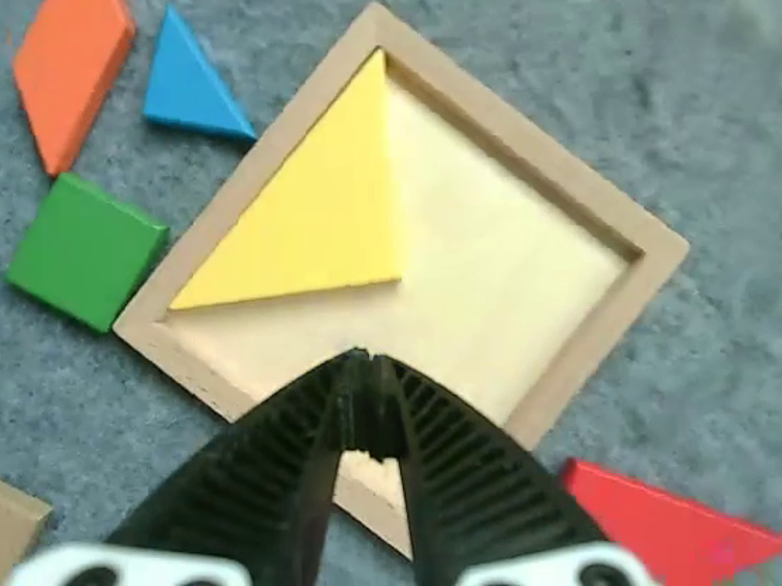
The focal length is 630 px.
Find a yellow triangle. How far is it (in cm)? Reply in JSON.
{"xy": [319, 213], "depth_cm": 18.3}
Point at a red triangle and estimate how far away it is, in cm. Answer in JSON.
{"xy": [664, 531], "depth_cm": 18.2}
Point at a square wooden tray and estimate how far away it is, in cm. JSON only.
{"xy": [523, 142], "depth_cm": 18.4}
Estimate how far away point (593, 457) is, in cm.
19.2
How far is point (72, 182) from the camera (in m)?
0.182
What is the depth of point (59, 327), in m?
0.190
